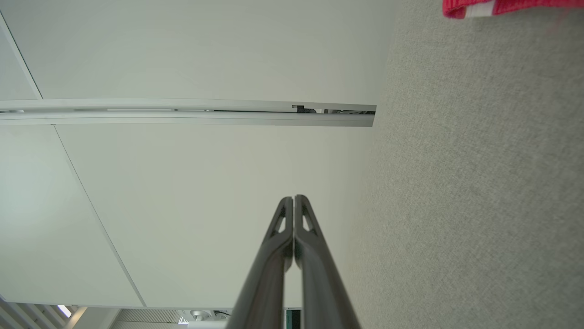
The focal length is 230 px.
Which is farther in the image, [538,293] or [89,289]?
[89,289]

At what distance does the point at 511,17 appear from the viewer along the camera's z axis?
0.449ft

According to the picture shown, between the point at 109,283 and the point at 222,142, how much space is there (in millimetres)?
849

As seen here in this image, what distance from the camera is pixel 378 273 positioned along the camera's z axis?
1.064 feet

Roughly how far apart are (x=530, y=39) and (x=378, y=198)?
0.792ft

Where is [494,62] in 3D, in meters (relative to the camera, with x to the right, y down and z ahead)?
(0.141, -0.083, 0.150)

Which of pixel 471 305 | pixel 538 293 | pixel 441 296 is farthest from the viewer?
pixel 441 296

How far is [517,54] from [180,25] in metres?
0.661

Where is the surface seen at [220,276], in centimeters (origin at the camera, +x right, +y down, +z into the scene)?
(-30.8, 40.6, 96.7)

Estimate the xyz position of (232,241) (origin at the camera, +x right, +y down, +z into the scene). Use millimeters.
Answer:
(-235, 236, 886)

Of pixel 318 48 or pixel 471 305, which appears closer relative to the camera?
pixel 471 305

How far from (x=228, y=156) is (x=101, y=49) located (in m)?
0.424

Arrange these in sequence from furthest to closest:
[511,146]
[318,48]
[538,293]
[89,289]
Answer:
[89,289] → [318,48] → [511,146] → [538,293]

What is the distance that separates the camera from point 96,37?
1.808 ft

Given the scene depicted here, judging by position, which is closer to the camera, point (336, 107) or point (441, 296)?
point (441, 296)

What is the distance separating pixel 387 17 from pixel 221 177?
64.8 cm

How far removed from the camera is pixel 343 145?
71.4 centimetres

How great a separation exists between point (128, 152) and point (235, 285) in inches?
26.75

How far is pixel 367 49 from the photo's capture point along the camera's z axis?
0.587 metres

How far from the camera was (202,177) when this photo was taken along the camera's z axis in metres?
0.760

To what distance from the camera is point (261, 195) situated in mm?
801

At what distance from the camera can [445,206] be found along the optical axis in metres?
0.193

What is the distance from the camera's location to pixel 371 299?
34.6cm
